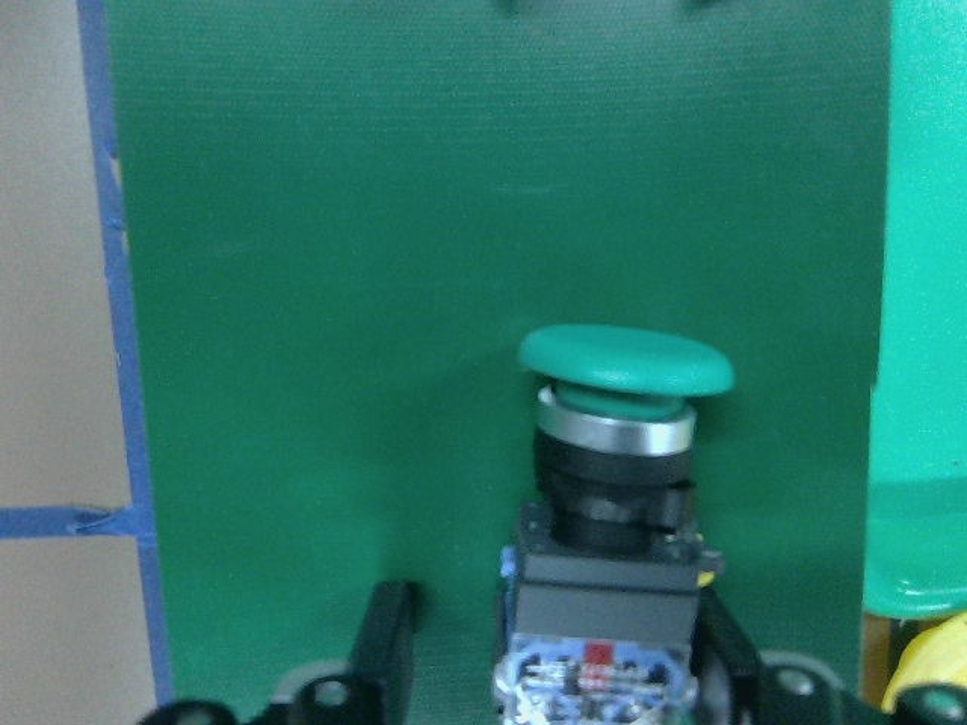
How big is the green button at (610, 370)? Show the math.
True size ≈ 4.2 cm
Edge pixels: (521, 361), (732, 384)
Size in pixels = √((732 - 521)² + (384 - 361)²) = 212 px
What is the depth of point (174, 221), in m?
0.134
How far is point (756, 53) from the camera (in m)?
0.134
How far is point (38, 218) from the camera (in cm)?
20.3
